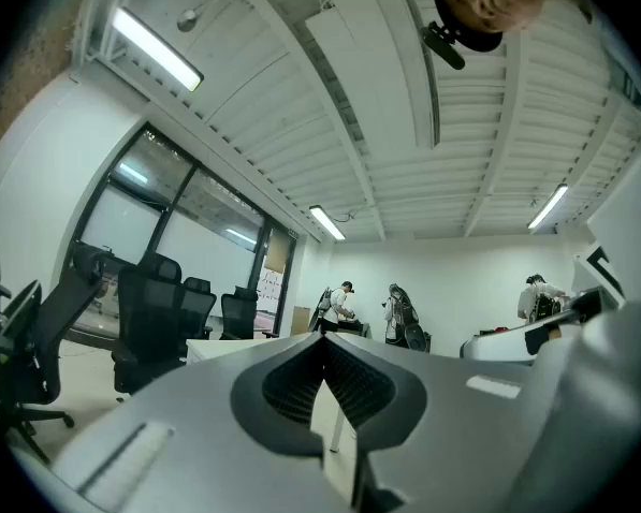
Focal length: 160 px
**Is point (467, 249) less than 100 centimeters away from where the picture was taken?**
no

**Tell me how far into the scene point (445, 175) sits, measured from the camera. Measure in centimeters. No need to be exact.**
About 173 centimeters from the camera.

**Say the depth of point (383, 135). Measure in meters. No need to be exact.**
It's 1.21 meters away.

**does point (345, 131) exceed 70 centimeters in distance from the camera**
yes

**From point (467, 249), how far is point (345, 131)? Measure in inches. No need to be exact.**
It's about 126 inches.

